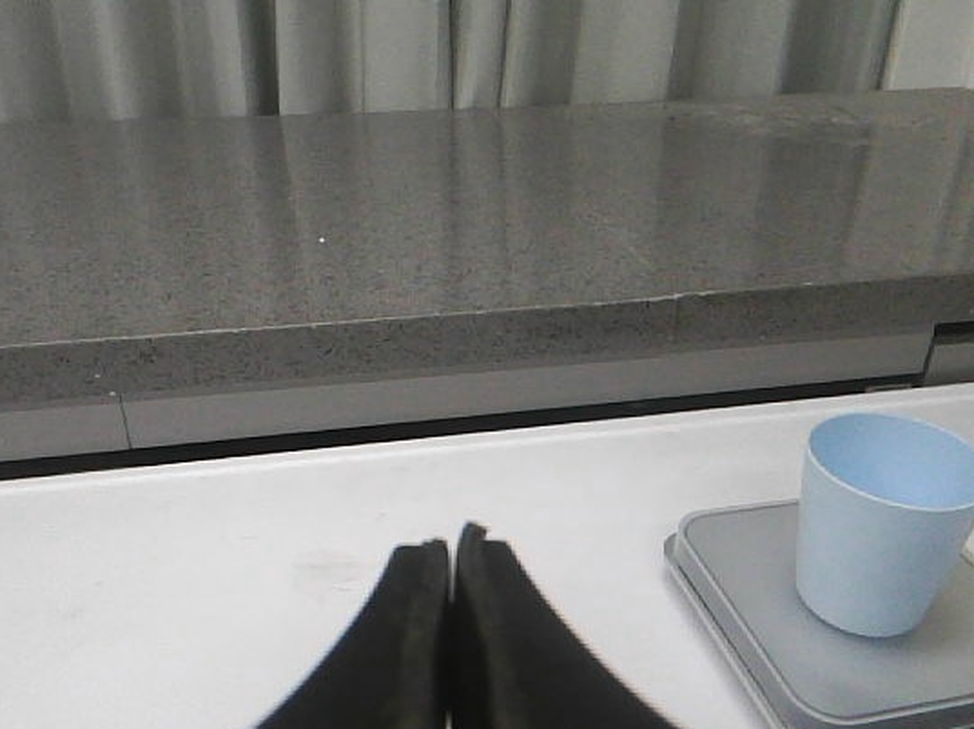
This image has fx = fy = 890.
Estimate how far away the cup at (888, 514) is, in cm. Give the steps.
Physical size ≈ 10.1 cm
Endpoints: (858, 634), (912, 419)
Apparent size = √((912 - 858)² + (634 - 419)²) = 222 px
Depth = focal length · physical size / apparent size = 890 · 10.1 / 222 = 40.5 cm
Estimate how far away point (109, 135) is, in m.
1.020
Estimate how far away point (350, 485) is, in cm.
57.9
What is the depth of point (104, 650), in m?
0.452
